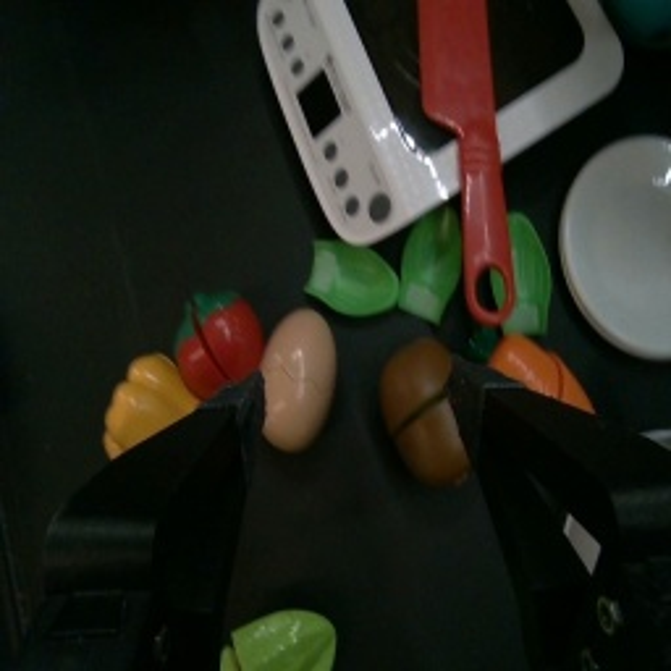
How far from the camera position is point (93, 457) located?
25.8cm

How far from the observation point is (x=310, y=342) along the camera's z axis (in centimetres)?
22.5

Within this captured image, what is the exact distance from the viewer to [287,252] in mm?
269

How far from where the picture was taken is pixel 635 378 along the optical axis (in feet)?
0.77

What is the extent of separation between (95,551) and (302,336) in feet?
0.55

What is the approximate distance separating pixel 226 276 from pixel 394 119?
5.05 inches

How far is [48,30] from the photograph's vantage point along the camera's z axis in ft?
1.07

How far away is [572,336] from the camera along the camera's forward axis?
0.792 feet

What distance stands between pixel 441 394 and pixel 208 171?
7.70 inches

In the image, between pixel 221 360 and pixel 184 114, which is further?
pixel 184 114

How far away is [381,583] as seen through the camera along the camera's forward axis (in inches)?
9.00

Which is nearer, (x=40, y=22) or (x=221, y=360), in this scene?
(x=221, y=360)

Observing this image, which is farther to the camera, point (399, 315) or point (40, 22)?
point (40, 22)

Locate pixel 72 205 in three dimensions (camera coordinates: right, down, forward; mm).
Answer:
(-190, -71, 294)

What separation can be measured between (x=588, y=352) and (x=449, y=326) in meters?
0.08

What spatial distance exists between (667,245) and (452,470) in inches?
6.61

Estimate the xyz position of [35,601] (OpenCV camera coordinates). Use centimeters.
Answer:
(-18.1, 12.0, 24.6)

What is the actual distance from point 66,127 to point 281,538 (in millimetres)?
277

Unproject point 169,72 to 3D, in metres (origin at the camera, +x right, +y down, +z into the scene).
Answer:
(-0.125, -0.149, 0.306)

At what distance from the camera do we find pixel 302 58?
9.96 inches

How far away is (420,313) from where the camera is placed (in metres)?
0.25
